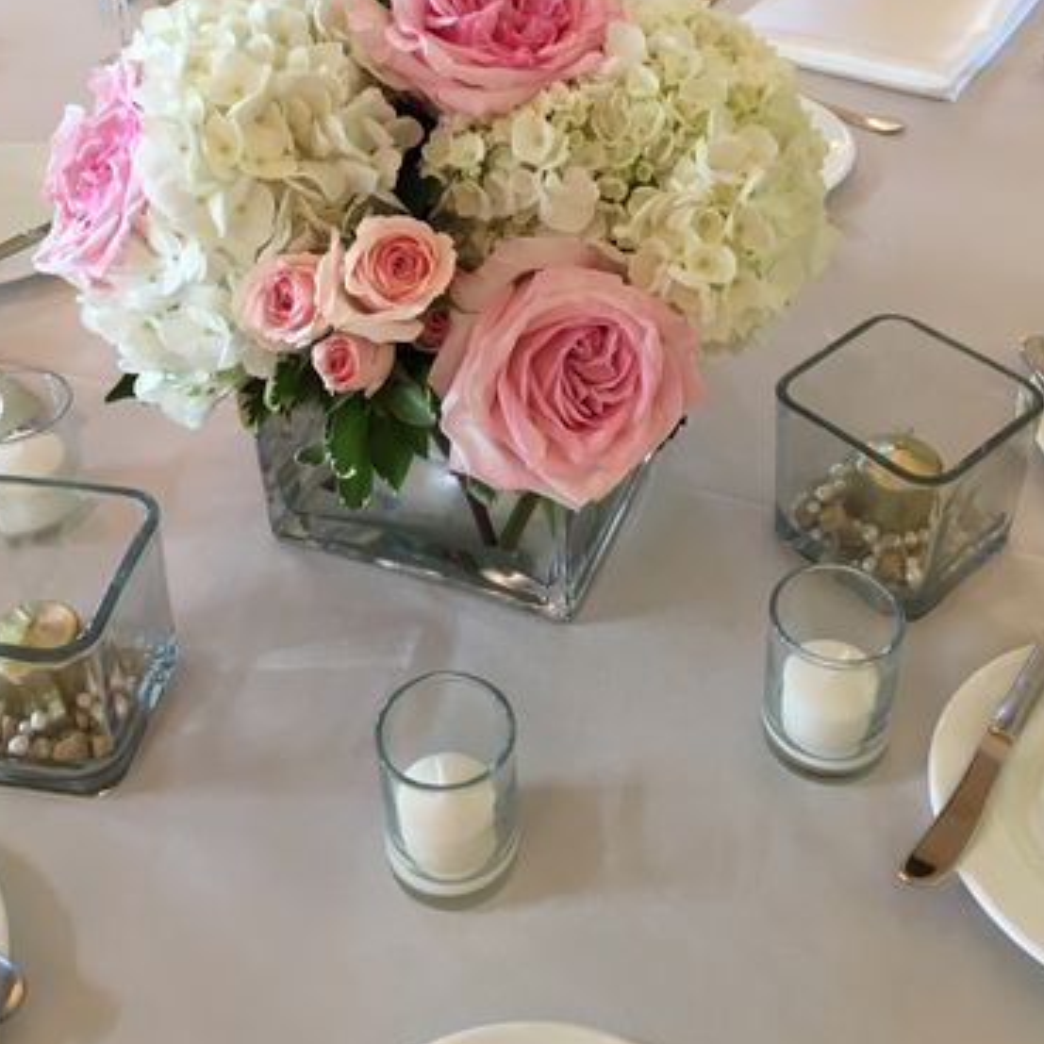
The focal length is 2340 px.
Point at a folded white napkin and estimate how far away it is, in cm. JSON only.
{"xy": [906, 1], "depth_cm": 139.6}
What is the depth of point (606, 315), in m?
0.855
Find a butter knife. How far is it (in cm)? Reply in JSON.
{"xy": [994, 751], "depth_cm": 92.3}
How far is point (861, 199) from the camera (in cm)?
123.0
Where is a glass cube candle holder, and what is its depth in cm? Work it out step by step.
Pixel: (32, 632)
Opposite edges: (18, 782), (49, 482)
Apparent span = √((49 - 18)² + (782 - 482)²) = 302 px
True span ≈ 12.3 cm
Depth = focal length × true span / apparent span = 2340 × 12.3 / 302 = 95.3 cm
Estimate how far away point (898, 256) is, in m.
1.187
